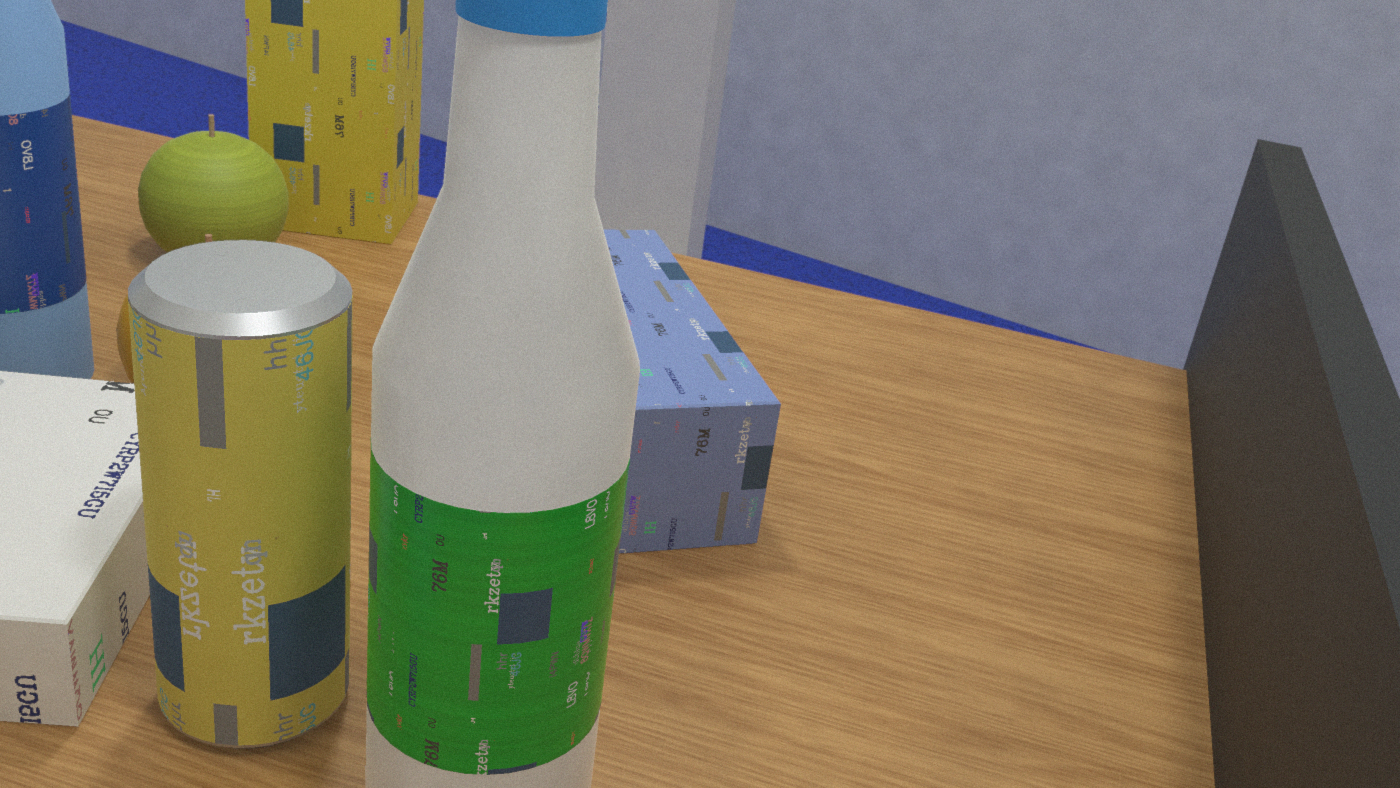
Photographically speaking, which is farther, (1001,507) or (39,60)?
(1001,507)

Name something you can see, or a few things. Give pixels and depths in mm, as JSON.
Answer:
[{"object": "can", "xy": [246, 486], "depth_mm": 336}]

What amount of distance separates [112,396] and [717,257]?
9.196 feet

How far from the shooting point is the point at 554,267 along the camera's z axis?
281mm

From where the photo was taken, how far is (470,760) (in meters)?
0.325

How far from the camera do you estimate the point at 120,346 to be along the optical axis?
0.507 meters

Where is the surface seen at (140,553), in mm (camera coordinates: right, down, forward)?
(-172, 49, 419)

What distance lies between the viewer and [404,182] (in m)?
0.721

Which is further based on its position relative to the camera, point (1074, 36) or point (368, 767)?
point (1074, 36)

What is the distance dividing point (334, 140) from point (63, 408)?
264mm

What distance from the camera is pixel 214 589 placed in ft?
1.147

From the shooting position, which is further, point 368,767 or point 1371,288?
point 1371,288

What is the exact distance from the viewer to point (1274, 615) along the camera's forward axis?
0.397 m

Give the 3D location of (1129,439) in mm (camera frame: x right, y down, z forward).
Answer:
(195, 21, 617)

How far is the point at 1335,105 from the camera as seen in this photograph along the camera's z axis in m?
2.638

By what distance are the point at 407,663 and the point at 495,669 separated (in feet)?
0.071

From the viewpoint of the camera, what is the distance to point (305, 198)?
0.697 meters

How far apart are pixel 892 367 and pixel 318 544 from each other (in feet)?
1.170
